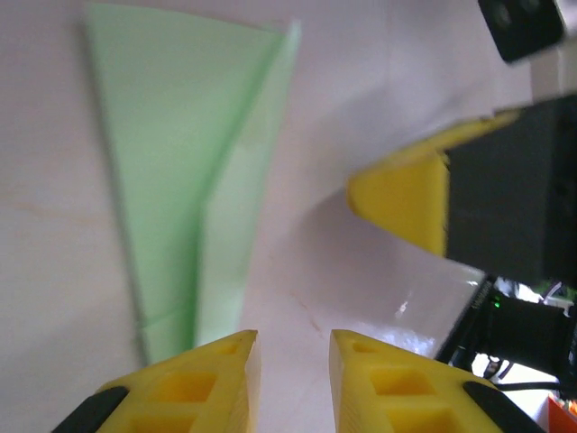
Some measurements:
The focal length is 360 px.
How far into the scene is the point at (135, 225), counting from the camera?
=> 12.5 cm
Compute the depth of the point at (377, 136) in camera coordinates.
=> 21.9 cm
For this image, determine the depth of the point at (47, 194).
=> 10.6 cm
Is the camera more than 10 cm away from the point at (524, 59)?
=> Yes
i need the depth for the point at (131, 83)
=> 12.0 cm
